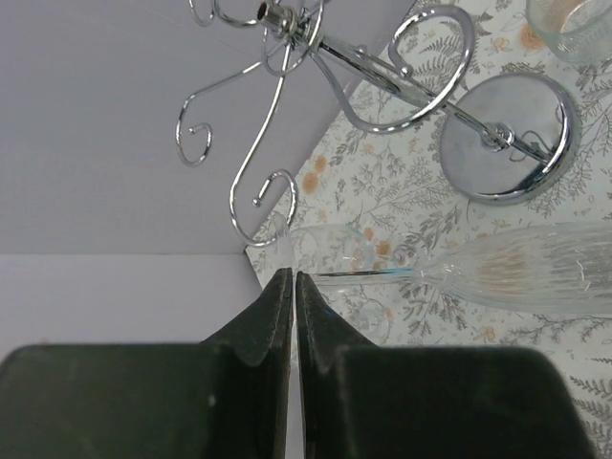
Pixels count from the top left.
farther from lens, the point at 590,86 or the point at 258,233:
The point at 258,233
depth reading for the point at 268,207:
30 in
camera depth of the point at 184,330:
26 in
true distance the point at 56,320 to the point at 184,330:
8 in
the point at 439,141 camera depth:
19 in
the point at 427,149 distance from the point at 590,86:
7 in
the point at 427,149 depth value:
20 in
the point at 56,320 depth estimate:
22 in
